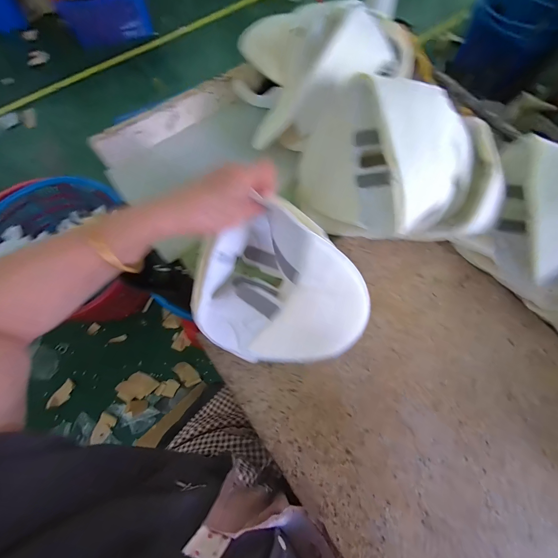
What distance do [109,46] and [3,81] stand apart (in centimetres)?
57.1

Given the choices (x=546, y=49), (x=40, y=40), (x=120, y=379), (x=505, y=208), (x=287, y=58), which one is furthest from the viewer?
(x=40, y=40)

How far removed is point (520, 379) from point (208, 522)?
1.276 feet

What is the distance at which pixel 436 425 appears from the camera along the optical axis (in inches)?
12.90

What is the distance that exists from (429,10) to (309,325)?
77.16 inches

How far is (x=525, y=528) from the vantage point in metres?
0.291

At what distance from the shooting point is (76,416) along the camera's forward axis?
97.2cm

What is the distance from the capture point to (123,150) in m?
0.444

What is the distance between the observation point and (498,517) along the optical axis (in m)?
0.296

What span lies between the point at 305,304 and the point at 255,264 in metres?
0.120

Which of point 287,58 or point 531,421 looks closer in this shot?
point 531,421

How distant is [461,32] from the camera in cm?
149.5

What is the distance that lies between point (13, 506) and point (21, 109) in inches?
71.57

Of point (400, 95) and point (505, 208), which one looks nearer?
point (400, 95)

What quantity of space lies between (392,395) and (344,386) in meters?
0.060

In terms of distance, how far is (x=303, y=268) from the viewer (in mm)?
313

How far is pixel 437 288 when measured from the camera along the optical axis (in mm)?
389

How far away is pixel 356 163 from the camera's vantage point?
39.1cm

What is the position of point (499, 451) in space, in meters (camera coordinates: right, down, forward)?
(0.257, 0.202, 0.319)

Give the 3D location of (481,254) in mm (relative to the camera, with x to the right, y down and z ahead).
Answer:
(275, -32, 380)

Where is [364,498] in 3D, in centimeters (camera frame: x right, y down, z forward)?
(9.6, 24.6, 30.4)

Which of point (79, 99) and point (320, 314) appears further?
point (79, 99)

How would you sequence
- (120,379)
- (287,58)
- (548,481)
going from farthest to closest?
1. (120,379)
2. (287,58)
3. (548,481)
